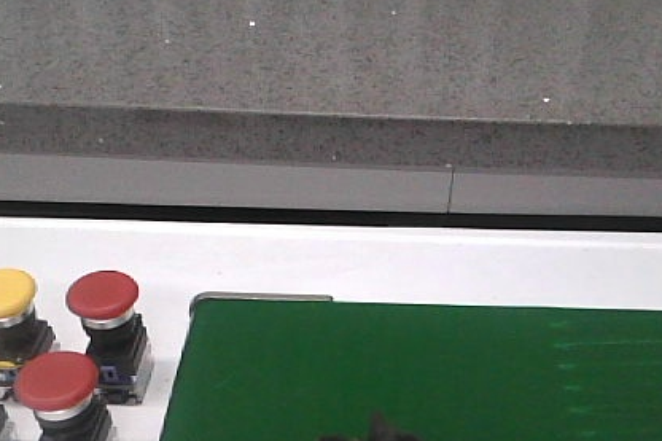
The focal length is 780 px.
Give me the width of the red button seen at (99,295), please. (Unit: centimetres)
roughly 3.8 cm

How far is it from the green conveyor belt seen at (580,425) over to the red button seen at (99,295), in centimetres?
roughly 26.4 cm

Given the red button seen at (99,295) and the green conveyor belt, return the one farther from the camera.
the red button

